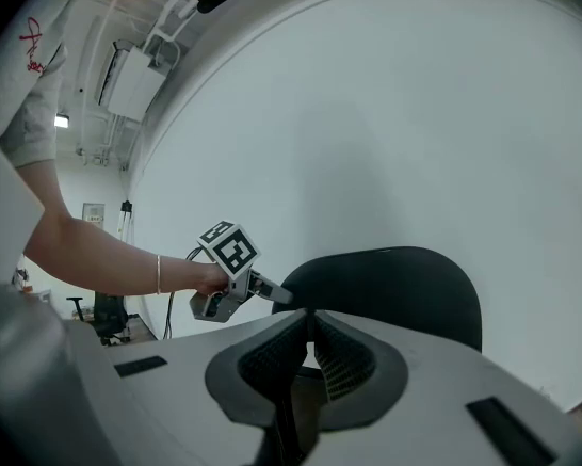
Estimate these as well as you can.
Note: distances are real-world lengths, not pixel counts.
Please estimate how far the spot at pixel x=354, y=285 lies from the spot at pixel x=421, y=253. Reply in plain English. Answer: It comes to 5.9 inches.
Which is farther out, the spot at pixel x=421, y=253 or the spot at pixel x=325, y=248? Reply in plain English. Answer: The spot at pixel x=325, y=248 is further away.
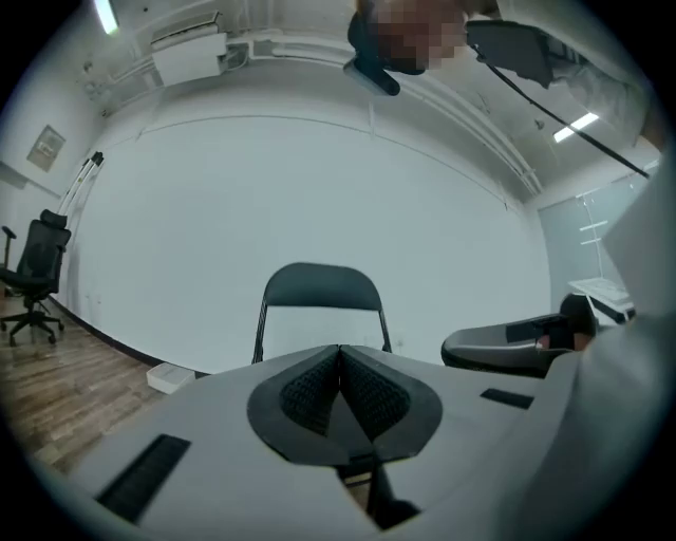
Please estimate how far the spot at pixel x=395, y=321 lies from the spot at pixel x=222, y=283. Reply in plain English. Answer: It comes to 44.5 inches.
